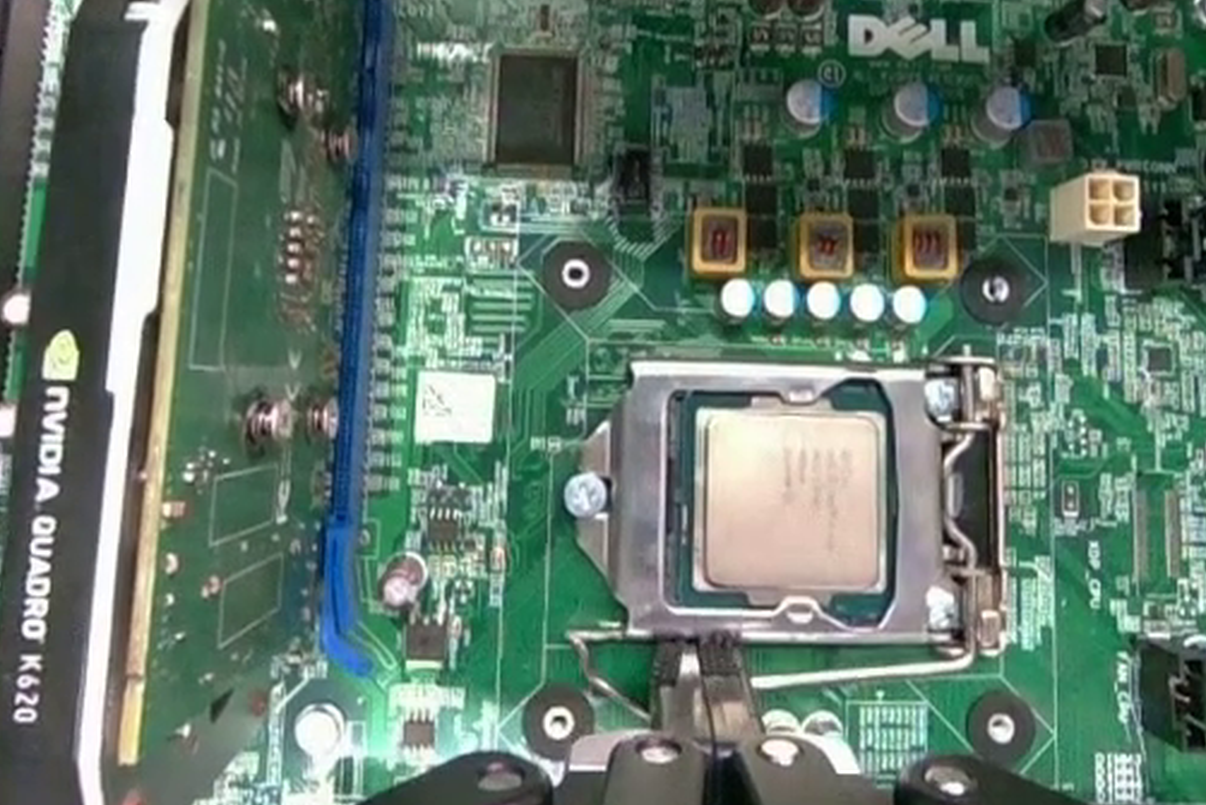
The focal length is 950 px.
If the image were rotated 180 degrees, which side of the graphics card located at (78,419) would the cpu be on, right or left?
A) right
B) left
Answer: B
Would denying that the graphics card located at (78,419) is to the left of the cpu be a mistake?
A) yes
B) no
Answer: A
